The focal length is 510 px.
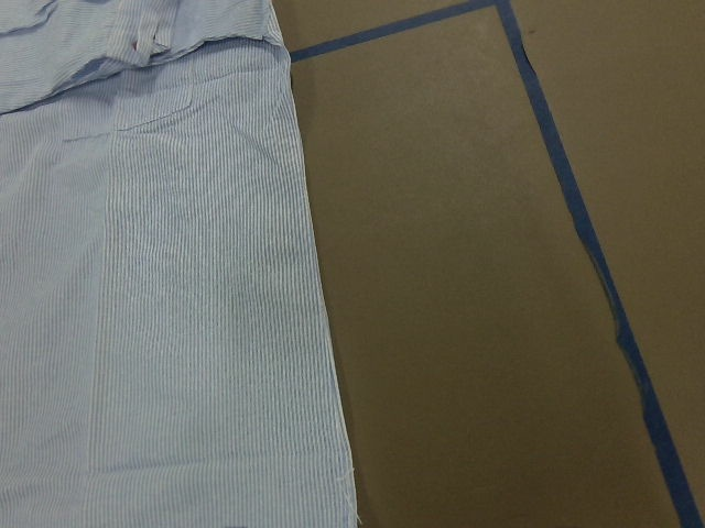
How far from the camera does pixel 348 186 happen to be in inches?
13.39

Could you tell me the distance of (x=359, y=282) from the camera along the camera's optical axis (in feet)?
1.039

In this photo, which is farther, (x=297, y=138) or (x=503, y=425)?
(x=297, y=138)

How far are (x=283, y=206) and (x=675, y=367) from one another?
0.813 feet

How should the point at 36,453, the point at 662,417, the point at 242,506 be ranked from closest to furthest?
the point at 662,417 → the point at 242,506 → the point at 36,453

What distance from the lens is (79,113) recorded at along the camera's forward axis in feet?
1.332

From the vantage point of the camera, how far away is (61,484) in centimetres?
30.8

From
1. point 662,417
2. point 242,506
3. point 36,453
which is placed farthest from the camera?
point 36,453

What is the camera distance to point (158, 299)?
1.110 ft

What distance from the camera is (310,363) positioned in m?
0.304

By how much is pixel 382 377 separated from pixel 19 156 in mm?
336

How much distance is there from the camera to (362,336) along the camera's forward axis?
1.000 feet

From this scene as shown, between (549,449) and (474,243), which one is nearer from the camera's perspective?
(549,449)

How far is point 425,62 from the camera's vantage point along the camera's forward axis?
36.1 cm

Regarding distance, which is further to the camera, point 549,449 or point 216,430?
point 216,430

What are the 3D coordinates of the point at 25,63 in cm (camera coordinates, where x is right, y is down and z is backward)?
(-28.3, -17.2, -43.8)

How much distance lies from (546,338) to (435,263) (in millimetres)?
76

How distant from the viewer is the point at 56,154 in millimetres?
396

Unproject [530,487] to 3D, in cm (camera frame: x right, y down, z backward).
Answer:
(9.1, 11.6, -26.2)

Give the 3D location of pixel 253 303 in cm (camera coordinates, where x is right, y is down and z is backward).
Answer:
(-6.3, 2.6, -32.4)

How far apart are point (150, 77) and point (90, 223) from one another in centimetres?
12.9

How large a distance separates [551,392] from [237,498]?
0.183 metres

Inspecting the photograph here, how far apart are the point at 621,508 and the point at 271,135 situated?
0.307 metres
